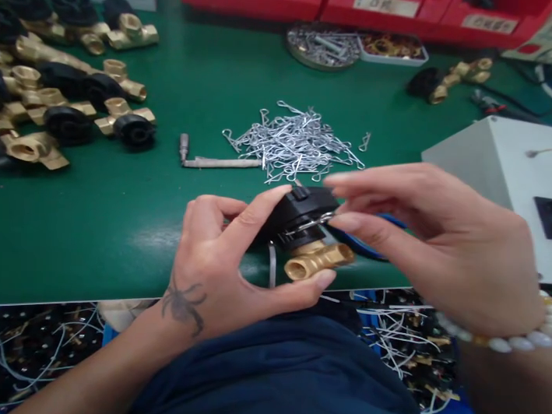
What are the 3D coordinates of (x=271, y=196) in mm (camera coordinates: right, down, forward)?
(-4, -8, 155)

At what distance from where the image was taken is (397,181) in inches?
4.88

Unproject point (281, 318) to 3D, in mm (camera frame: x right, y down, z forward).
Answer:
(6, 169, 267)

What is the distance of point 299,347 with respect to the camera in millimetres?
237

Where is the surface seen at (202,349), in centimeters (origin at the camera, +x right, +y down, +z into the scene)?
(-6.6, 17.0, 20.0)

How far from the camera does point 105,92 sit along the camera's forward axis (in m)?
0.216

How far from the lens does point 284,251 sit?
0.549 feet

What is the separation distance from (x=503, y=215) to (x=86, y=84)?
1.024 ft

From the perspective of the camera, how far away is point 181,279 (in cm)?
14.1

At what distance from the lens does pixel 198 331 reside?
0.452ft

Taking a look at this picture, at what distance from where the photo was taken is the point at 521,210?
0.744 feet

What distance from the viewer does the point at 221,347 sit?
0.206 m

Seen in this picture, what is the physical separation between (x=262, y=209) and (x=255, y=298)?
0.234 ft

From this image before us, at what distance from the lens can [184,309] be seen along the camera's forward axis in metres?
0.137
